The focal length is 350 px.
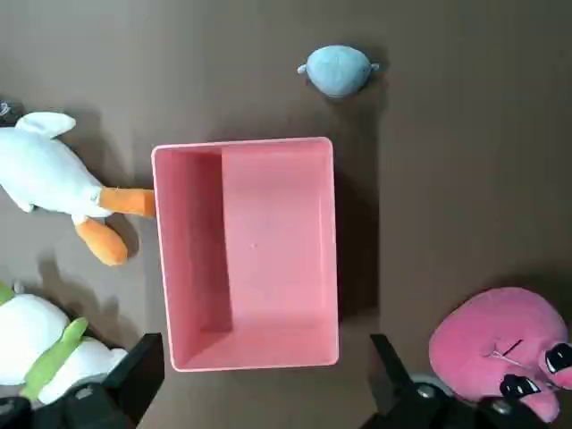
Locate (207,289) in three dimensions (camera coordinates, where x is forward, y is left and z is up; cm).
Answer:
(56.7, 13.0, -12.0)

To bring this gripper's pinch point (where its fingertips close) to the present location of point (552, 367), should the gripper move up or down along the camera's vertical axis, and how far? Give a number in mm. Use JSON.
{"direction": "down", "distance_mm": 131}

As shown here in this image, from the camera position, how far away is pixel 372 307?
588 millimetres

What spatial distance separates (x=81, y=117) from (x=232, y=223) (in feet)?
0.979

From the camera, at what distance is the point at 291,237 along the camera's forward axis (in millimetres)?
571

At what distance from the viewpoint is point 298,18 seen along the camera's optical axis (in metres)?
0.534

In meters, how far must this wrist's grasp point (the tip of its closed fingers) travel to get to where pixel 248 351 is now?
0.390

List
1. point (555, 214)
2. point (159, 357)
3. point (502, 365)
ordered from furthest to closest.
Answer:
point (555, 214)
point (502, 365)
point (159, 357)

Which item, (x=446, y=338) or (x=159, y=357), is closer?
(x=159, y=357)

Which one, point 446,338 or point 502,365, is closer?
point 502,365

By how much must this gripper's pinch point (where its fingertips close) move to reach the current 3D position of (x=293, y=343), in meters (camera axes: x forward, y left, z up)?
(0.370, -0.018, -0.139)

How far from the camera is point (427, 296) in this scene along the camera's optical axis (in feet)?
1.922

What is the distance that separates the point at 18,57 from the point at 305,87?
0.456m

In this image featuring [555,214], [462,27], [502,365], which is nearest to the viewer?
[502,365]

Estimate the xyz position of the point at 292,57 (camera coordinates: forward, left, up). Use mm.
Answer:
(541, -9, 249)

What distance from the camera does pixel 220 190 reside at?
562 mm

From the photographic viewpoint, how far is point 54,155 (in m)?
0.497

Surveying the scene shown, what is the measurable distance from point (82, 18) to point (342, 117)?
0.435 meters

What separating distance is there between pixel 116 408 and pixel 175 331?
412mm

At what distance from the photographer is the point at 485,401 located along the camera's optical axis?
0.093 metres

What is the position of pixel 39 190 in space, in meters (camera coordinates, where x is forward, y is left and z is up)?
(0.496, 0.358, 0.037)

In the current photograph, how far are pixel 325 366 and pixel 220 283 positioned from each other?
23.5 cm

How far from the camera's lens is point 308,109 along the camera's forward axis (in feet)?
1.806

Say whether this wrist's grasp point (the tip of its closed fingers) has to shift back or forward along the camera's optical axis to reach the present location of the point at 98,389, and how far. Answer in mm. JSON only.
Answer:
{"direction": "back", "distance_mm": 53}

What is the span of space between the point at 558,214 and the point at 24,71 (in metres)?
0.896

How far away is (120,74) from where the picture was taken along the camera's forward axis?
546 millimetres

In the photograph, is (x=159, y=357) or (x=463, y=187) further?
(x=463, y=187)
